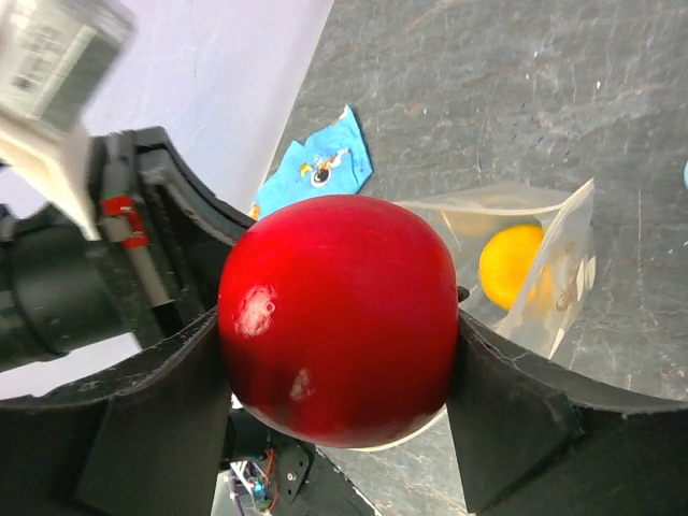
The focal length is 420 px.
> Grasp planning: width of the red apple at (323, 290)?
6.3 centimetres
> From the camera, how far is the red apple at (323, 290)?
9.8 centimetres
